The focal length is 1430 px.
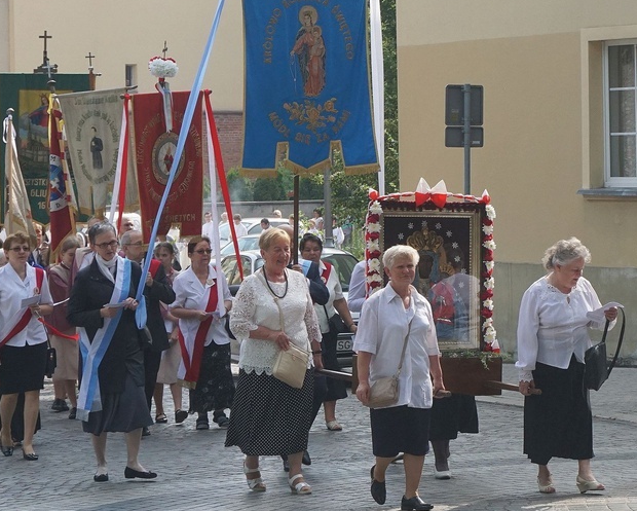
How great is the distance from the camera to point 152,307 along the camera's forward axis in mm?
13031

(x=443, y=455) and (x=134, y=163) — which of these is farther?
(x=134, y=163)

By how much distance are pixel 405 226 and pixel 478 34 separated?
8941 millimetres

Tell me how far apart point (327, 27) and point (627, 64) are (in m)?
6.16

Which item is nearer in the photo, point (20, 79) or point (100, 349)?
point (100, 349)

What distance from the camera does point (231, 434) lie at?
1007 cm

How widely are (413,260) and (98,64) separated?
41734 mm

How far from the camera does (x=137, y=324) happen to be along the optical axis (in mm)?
10719

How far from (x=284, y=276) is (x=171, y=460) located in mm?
2404

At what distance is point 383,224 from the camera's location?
10.4 meters

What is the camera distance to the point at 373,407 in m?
9.11

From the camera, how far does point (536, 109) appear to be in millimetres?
18233

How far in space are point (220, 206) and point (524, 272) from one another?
26.4 m

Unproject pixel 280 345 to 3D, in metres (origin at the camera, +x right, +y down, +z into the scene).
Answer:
(-0.26, 0.62, 9.81)

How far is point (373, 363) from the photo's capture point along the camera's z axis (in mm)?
9119

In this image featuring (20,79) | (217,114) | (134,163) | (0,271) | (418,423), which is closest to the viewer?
(418,423)

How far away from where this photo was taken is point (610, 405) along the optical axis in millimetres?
14116

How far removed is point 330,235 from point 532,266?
9765 mm

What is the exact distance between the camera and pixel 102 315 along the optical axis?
10.5 m

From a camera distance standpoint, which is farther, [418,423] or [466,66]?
[466,66]

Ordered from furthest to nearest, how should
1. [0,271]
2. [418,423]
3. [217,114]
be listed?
[217,114] → [0,271] → [418,423]

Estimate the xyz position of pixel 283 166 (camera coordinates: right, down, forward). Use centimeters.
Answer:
(-31, -79, 1259)

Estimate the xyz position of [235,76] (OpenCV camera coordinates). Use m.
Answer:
(-2.97, -6.42, 51.32)
